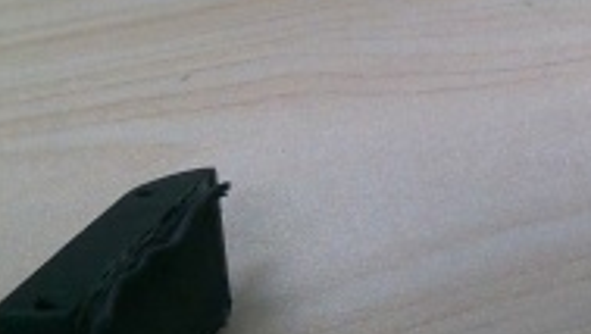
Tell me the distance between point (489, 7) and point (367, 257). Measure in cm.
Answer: Around 5.5 cm.
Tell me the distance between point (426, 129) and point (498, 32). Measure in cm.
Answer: Around 2.5 cm.
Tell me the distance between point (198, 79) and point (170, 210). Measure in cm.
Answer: Around 5.0 cm.
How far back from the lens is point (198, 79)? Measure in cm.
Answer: Point (198, 79) sits about 12.8 cm away.
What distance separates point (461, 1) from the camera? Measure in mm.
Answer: It's about 127 mm away.
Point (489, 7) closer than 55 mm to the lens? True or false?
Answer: false
